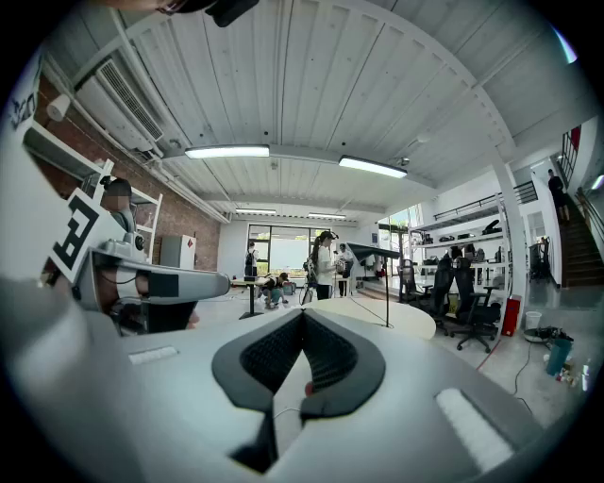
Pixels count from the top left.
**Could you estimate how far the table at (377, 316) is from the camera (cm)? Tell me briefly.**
The distance from the camera to the table at (377, 316) is 77.3 centimetres.

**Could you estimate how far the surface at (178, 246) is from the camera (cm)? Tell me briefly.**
The distance from the camera to the surface at (178, 246) is 194.8 centimetres.

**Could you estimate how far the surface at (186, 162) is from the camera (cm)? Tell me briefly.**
The distance from the camera to the surface at (186, 162) is 182.6 centimetres.

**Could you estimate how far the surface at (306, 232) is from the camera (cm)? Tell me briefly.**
The distance from the camera to the surface at (306, 232) is 438.4 centimetres.

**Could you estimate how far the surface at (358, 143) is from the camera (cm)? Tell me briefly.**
The distance from the camera to the surface at (358, 143) is 159.6 centimetres.

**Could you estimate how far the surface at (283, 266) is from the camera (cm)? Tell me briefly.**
The distance from the camera to the surface at (283, 266) is 423.8 centimetres.

